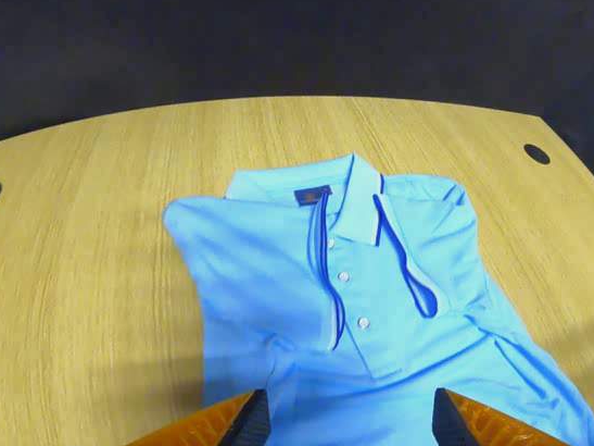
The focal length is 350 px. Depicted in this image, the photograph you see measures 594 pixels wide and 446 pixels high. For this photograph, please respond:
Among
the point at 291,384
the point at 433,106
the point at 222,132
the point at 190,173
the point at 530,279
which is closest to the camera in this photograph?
the point at 291,384

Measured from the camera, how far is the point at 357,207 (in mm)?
356

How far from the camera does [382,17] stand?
37.6 centimetres

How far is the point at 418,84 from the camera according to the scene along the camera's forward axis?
50.9 centimetres

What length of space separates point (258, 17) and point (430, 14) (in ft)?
0.740

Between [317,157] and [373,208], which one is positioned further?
[317,157]

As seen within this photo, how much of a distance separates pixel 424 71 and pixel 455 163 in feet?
0.612

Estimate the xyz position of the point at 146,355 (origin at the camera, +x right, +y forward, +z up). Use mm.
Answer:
(-131, 252, -120)

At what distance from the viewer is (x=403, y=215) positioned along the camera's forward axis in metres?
0.353

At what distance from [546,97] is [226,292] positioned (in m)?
0.694

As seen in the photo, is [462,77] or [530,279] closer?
[530,279]

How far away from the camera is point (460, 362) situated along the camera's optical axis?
251 millimetres

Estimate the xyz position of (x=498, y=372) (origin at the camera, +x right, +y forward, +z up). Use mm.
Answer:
(176, 243, -150)

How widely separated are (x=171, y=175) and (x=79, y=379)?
0.881 ft

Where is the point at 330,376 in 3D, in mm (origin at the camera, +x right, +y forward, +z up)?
(23, 247, -136)

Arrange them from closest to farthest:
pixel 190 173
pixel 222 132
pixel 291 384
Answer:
pixel 291 384, pixel 190 173, pixel 222 132

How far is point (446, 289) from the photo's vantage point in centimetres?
29.1

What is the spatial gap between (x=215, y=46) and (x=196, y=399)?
45.7 centimetres

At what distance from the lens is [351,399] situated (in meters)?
0.232

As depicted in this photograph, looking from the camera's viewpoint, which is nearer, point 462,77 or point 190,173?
point 190,173

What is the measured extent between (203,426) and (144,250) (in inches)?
9.83

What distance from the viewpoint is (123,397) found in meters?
0.225

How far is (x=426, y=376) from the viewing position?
0.242 m
